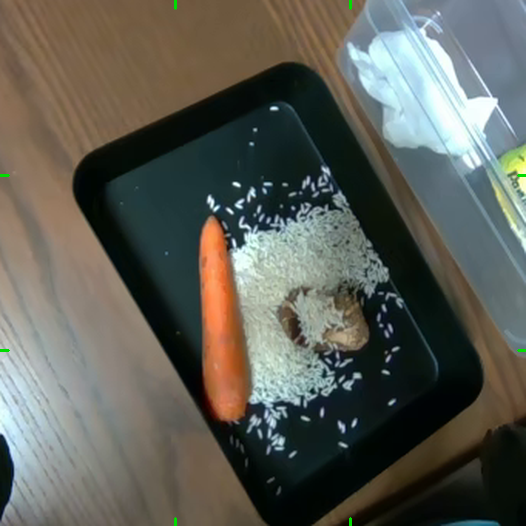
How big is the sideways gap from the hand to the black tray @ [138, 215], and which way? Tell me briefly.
Looks like 76mm to the left.
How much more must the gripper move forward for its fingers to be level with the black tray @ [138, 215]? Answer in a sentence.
That'd be 257mm.
